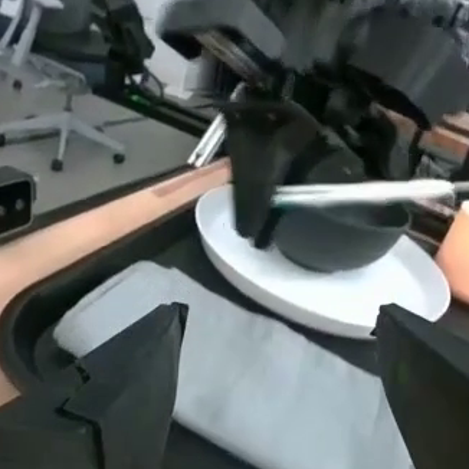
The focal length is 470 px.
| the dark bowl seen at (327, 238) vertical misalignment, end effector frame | Down by 3.0 inches |
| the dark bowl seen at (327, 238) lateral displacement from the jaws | Right by 2.3 inches |
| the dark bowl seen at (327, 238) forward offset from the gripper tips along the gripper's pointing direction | 10.9 inches |
